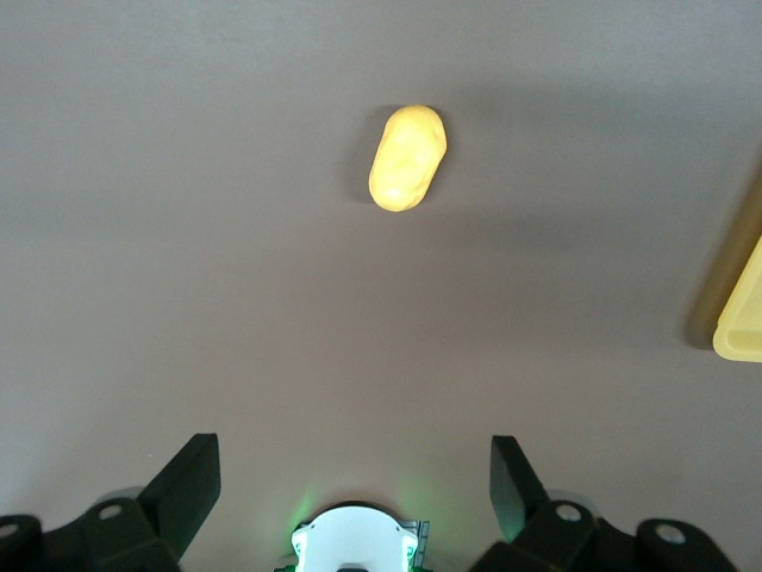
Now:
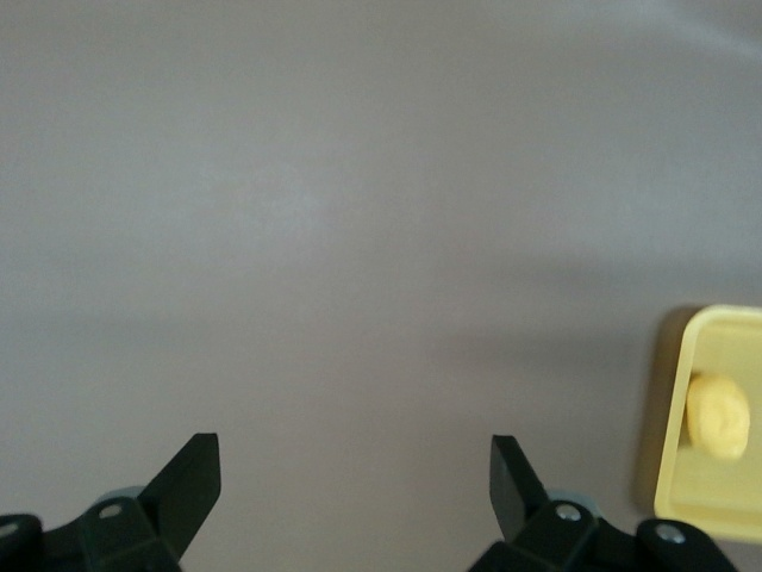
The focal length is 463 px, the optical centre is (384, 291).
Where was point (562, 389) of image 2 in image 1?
[650, 212]
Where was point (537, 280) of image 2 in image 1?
[649, 72]
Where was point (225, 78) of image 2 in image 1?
out of view
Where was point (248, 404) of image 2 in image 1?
[274, 239]
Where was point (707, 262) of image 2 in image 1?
out of view
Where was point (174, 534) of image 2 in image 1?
on the gripper
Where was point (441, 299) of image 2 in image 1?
[521, 99]
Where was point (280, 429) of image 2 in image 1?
[315, 267]
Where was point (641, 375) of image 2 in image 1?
[744, 195]
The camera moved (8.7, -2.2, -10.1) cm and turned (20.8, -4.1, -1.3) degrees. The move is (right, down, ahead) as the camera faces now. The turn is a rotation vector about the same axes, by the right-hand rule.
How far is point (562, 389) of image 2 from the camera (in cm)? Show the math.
Match in image 1: (650, 212)
Lens distortion: small
Without the rotation = (650, 212) rotated by (-20.8, 4.1, 1.3) degrees = (698, 389)
Disparity in x = 698 - 562 = 136 px
Pixels from centre = 698 - 384 = 314 px
Depth = (focal length · move right - pixels from centre · move ahead) / disparity = (463 · 8.7 - 314 · (-10.1)) / 136 = (4028.1 - (-3171.4)) / 136 = 7199.5 / 136 = 52.9 cm
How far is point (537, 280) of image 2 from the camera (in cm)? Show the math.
Match in image 1: (649, 72)
Lens distortion: small
Without the rotation = (649, 72) rotated by (-20.8, 4.1, 1.3) degrees = (670, 255)
Disparity in x = 670 - 537 = 133 px
Pixels from centre = 670 - 384 = 286 px
Depth = (focal length · move right - pixels from centre · move ahead) / disparity = (463 · 8.7 - 286 · (-10.1)) / 133 = (4028.1 - (-2888.6)) / 133 = 6916.7 / 133 = 52.0 cm
